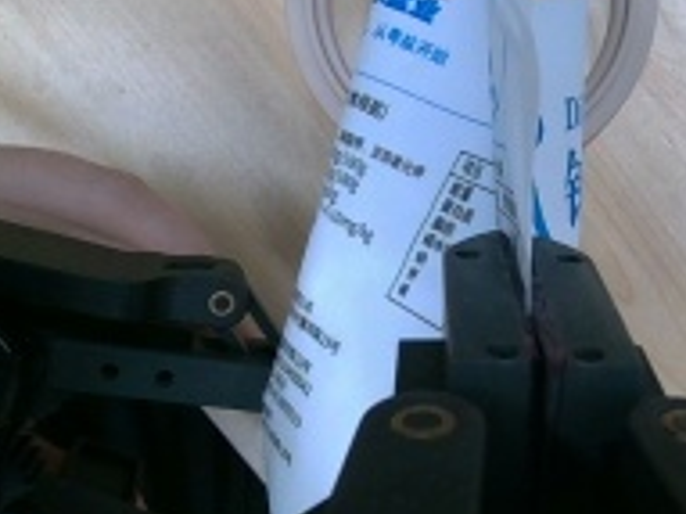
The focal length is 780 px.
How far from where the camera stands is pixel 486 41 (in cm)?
12.2

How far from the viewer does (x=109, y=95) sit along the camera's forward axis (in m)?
0.28

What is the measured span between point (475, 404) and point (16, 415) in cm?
10.4

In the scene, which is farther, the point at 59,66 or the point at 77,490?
the point at 59,66

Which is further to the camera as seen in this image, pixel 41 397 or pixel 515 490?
pixel 41 397

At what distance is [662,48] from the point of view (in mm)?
244

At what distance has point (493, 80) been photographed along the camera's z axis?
121 millimetres

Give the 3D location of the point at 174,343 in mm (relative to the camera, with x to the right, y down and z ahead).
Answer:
(-32, 17, 159)

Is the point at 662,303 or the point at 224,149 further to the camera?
the point at 224,149

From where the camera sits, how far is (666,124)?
9.63 inches

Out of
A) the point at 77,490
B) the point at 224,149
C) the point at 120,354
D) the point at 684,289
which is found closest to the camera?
the point at 120,354

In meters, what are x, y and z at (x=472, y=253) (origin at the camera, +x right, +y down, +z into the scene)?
(0.020, -0.001, 0.116)

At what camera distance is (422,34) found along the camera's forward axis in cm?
12.6

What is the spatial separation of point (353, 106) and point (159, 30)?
0.516 feet

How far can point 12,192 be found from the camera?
0.648 feet

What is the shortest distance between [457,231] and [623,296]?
0.14 meters

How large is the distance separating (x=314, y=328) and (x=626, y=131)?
0.15 metres

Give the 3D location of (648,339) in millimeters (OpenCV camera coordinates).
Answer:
(101, 27, 247)

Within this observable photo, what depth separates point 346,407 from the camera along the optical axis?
13.8 centimetres

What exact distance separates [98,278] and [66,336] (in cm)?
1.4

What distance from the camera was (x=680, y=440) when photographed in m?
0.07

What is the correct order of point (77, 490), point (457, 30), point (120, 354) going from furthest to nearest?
point (77, 490) > point (120, 354) > point (457, 30)

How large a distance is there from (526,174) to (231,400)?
8.1 centimetres
